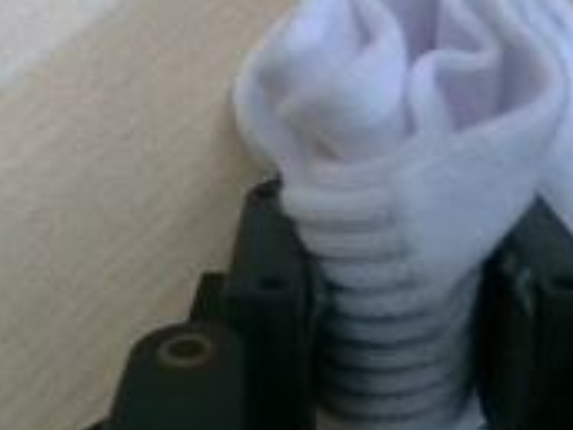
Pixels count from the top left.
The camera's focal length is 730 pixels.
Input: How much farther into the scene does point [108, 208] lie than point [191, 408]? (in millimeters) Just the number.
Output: 50
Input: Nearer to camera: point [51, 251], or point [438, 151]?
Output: point [438, 151]
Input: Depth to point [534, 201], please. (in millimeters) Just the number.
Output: 90
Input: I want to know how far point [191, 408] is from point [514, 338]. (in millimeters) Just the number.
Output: 35
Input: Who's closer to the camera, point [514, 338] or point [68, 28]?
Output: point [514, 338]
